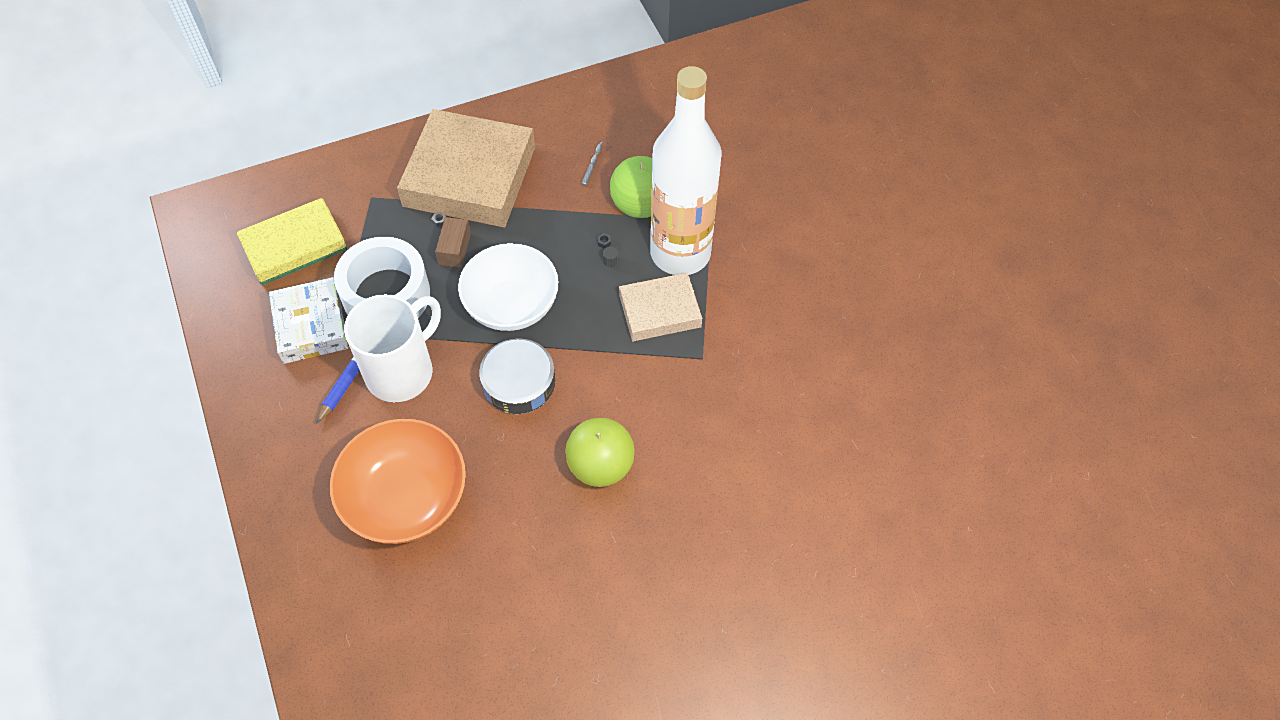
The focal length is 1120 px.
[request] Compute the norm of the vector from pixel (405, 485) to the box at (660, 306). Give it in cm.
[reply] The actual distance between pixel (405, 485) and the box at (660, 306) is close to 36 centimeters.
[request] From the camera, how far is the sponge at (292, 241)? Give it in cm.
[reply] Measured from the camera, the sponge at (292, 241) is 137 centimeters away.
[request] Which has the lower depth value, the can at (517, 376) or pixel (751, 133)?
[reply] Of the can at (517, 376) and pixel (751, 133), nearest the camera position is the can at (517, 376).
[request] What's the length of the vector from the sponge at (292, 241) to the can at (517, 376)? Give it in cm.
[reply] Going straight from the sponge at (292, 241) to the can at (517, 376) covers 35 centimeters.
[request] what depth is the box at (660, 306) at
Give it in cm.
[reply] The range from the camera to the box at (660, 306) is 133 centimeters.
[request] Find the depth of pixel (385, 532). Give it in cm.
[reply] Pixel (385, 532) has a depth from the camera of 120 centimeters.
